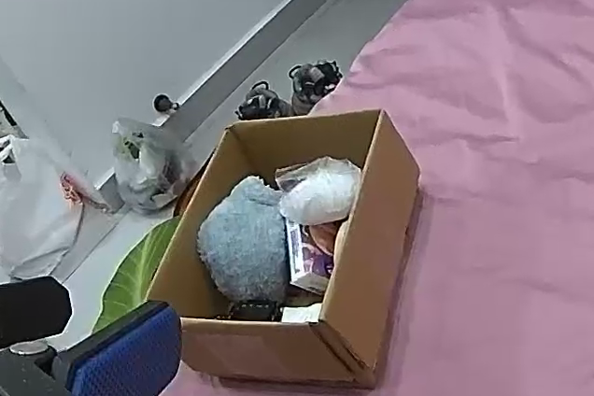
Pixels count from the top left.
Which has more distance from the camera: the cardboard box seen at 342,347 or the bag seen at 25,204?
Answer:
The bag
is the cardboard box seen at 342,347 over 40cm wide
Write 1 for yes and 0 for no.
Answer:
0
